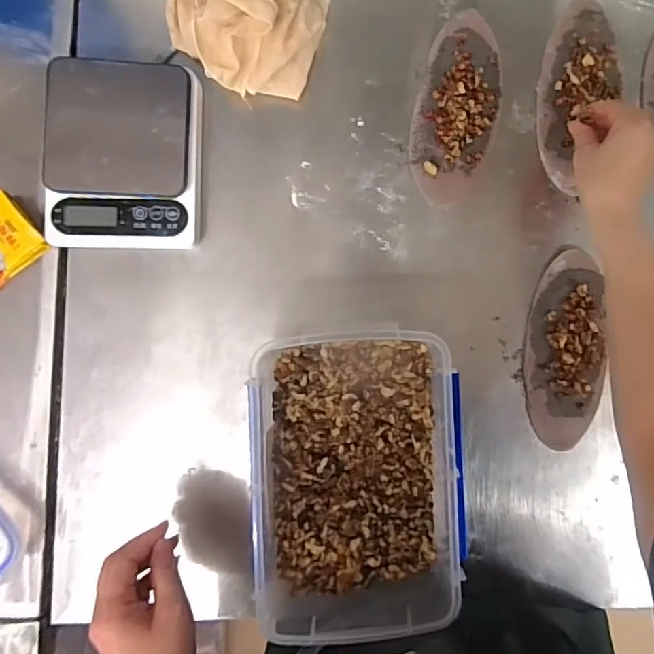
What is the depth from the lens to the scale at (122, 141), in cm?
48.1
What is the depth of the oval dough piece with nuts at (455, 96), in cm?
51.8
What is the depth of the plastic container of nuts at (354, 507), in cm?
47.0
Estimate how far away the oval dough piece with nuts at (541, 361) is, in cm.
51.9
